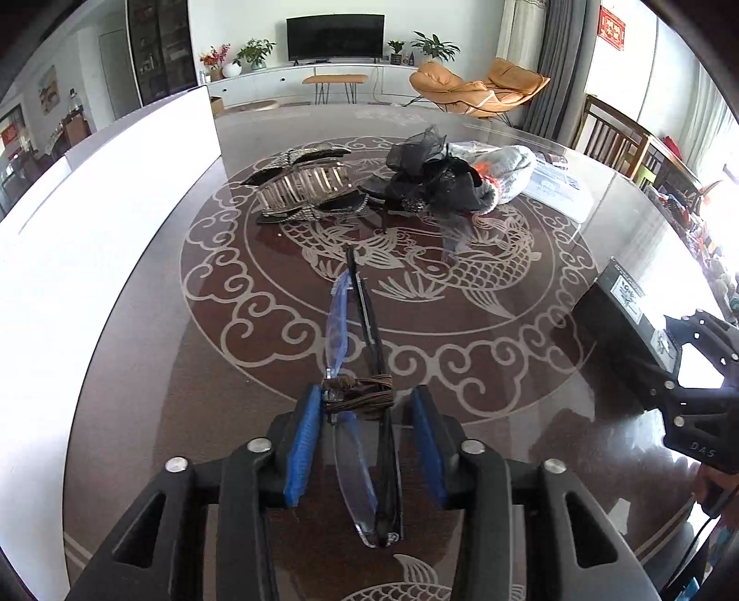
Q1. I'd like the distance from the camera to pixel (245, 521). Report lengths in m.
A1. 0.049m

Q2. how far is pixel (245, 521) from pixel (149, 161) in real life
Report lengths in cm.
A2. 25.0cm

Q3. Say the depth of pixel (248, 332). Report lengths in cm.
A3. 14.7cm

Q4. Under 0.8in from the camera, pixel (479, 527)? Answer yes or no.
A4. no

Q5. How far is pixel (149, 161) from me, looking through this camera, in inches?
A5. 6.1in

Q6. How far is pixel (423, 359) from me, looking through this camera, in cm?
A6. 14.1cm

